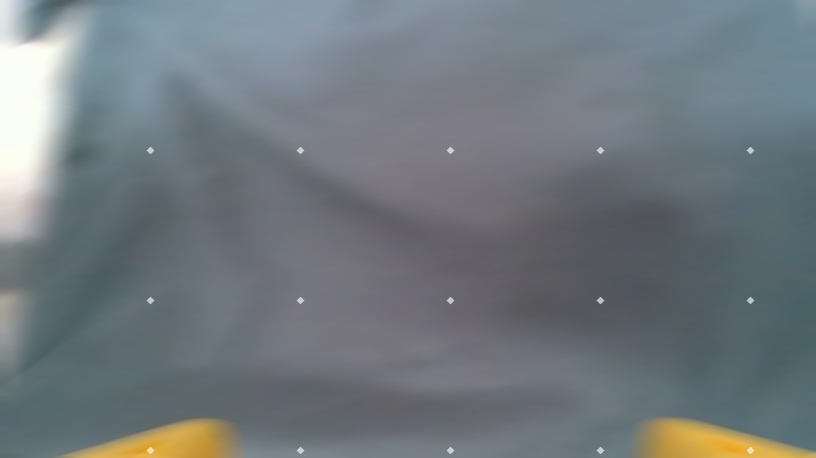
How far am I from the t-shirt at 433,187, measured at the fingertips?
I estimate 16.3 cm.
